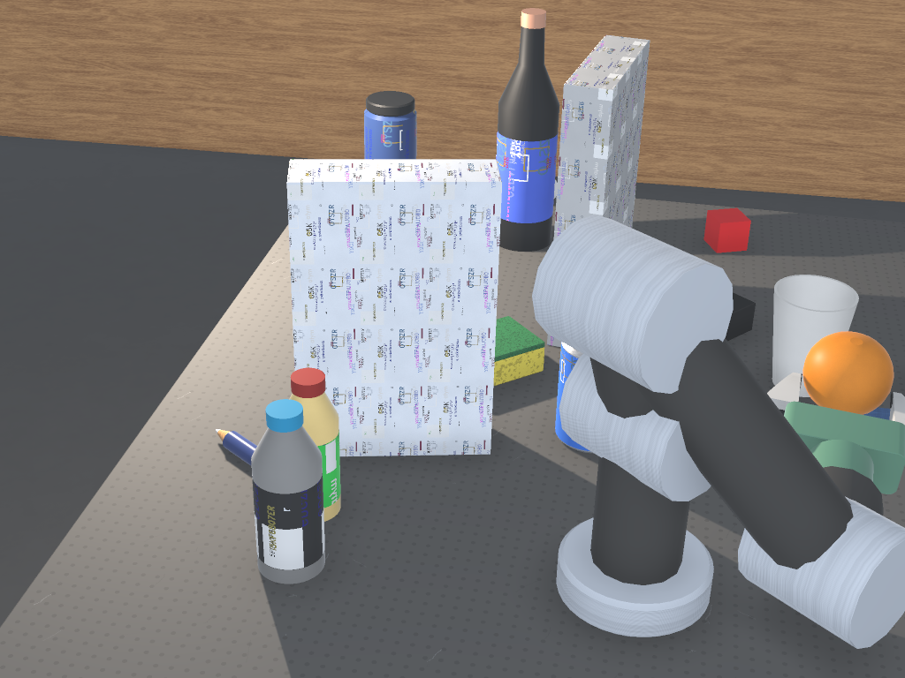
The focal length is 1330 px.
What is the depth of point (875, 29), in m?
3.687
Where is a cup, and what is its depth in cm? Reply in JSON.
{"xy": [807, 323], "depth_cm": 135.3}
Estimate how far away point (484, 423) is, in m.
1.279
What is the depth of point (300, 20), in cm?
390.8
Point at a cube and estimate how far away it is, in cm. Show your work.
Position in the image: (726, 230)
Endpoints: (705, 228), (749, 233)
Size in pixels = √((749 − 705)² + (233 − 228)²) = 44 px
True size ≈ 5.6 cm
Depth = focal length × true size / size in pixels = 1330 × 5.6 / 44 = 169.3 cm
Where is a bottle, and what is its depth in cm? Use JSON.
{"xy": [528, 143], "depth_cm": 163.4}
